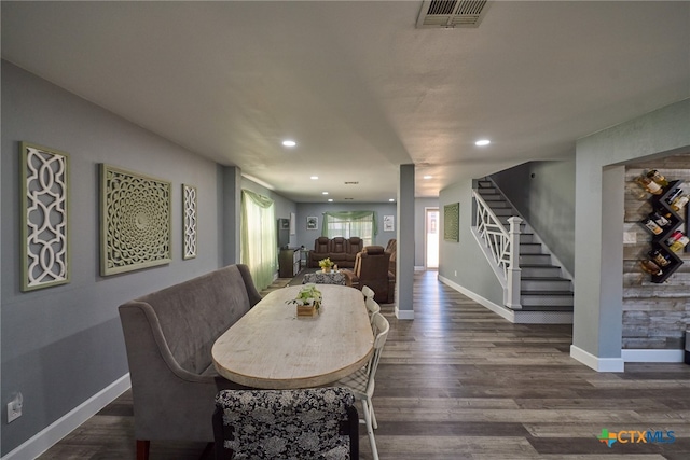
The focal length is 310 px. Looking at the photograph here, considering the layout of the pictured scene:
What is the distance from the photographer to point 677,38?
4.95 feet

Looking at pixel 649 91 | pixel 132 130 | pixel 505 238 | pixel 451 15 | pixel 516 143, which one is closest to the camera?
pixel 451 15

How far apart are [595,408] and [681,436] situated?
1.47 ft

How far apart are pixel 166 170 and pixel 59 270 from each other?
1.52 m

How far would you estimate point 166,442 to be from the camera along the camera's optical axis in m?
2.06

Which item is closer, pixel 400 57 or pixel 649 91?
pixel 400 57

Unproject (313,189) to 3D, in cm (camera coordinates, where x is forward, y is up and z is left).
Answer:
(740, 96, 75)

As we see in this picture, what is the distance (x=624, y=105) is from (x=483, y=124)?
3.14 feet

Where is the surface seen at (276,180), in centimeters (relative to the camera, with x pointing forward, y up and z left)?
(615, 97, 134)

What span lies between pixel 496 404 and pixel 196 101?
320 centimetres

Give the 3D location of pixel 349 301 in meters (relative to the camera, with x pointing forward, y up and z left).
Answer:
(2.61, -0.59, -0.04)

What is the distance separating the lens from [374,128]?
287 cm

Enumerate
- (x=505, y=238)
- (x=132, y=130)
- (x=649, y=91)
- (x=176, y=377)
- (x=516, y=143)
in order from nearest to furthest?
(x=176, y=377), (x=649, y=91), (x=132, y=130), (x=516, y=143), (x=505, y=238)

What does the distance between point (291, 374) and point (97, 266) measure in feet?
6.37

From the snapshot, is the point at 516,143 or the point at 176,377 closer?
the point at 176,377

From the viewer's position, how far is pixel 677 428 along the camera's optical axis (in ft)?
7.09

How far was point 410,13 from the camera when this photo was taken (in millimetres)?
1348

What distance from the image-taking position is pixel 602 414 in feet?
7.60

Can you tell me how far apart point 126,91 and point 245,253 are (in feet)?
12.2

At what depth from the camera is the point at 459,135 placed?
3.08 metres

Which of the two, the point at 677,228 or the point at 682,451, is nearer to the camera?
the point at 682,451

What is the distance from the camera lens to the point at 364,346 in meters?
1.63

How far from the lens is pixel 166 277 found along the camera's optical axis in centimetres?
327
